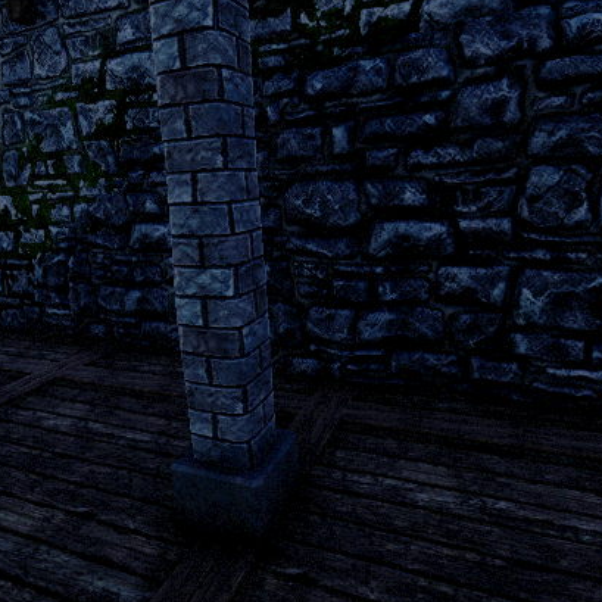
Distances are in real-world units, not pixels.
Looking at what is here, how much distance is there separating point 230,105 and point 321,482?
227cm

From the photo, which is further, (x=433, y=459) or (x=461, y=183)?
(x=461, y=183)

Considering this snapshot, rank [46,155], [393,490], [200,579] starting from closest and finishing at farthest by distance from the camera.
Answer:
[200,579]
[393,490]
[46,155]

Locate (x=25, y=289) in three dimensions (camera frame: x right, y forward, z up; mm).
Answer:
(-3881, 6557, 188)

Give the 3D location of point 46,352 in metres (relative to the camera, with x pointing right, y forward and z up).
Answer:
(-3.06, 5.66, -0.60)

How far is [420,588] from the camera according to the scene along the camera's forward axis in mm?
2259

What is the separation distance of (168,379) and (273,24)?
11.8ft

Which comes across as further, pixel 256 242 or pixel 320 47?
pixel 320 47

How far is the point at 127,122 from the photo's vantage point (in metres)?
5.26

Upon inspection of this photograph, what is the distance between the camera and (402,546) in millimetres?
2496

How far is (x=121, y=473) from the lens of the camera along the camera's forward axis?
10.6 feet

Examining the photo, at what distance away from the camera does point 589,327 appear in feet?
11.5

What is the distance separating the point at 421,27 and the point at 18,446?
4.71 meters

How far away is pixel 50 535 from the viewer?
8.82ft

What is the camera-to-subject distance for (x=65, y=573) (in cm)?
243

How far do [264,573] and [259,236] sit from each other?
165cm

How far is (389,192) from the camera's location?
3.95 metres

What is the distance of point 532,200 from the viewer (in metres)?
3.54

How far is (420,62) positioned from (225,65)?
236 centimetres

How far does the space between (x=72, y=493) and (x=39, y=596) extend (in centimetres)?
78

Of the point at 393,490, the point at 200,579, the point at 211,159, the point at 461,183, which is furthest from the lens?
the point at 461,183

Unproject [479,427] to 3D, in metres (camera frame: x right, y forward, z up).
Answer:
(1.28, 3.50, -0.89)
